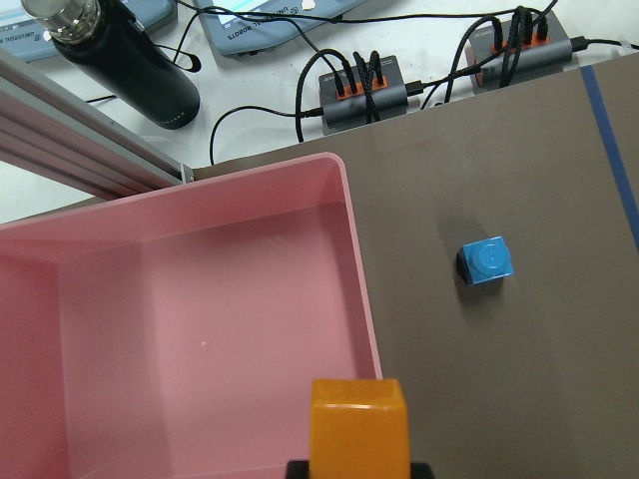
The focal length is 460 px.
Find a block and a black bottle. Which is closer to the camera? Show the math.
Block: pixel (357, 423), depth ≈ 14.7 cm
Black bottle: pixel (120, 60), depth ≈ 44.1 cm
Depths: 14.7 < 44.1
Answer: block
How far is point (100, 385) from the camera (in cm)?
43.9
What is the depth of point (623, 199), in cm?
38.0
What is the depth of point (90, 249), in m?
0.458
